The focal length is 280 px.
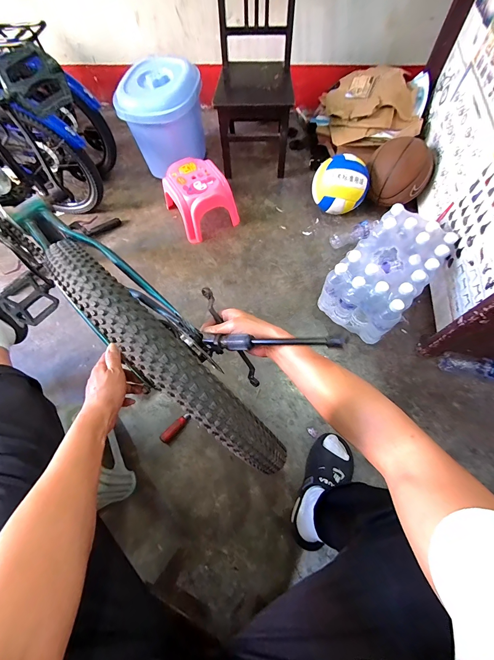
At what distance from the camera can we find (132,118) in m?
1.062

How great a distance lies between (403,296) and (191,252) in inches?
30.60

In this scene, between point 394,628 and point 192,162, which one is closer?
point 394,628

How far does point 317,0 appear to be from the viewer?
1089 mm

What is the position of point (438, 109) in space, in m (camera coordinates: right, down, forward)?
(0.728, -0.837, 1.050)

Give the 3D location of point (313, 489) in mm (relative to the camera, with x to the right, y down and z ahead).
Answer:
(161, 385, 664)

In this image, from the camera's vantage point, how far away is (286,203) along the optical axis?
1.200 metres

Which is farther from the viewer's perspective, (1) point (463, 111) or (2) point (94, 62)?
(2) point (94, 62)

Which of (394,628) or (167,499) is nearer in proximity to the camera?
(394,628)

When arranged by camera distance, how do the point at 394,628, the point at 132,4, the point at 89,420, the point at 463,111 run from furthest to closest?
the point at 132,4, the point at 463,111, the point at 89,420, the point at 394,628

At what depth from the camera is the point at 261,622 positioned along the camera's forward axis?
1.150 feet

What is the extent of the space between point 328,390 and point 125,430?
688 millimetres

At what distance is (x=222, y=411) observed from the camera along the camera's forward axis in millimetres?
276

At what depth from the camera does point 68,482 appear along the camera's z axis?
11.85 inches

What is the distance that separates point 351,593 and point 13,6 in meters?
2.070

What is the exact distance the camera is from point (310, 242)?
1096 millimetres

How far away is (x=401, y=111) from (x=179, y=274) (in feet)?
3.479

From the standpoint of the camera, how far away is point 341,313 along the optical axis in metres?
0.909

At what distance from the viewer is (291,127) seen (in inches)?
54.44

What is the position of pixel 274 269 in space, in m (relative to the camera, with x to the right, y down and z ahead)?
(0.107, -0.230, 1.058)

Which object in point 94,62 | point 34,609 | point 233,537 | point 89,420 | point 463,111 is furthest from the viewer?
point 94,62

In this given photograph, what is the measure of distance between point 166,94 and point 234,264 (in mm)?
682

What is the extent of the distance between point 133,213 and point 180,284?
1.538ft
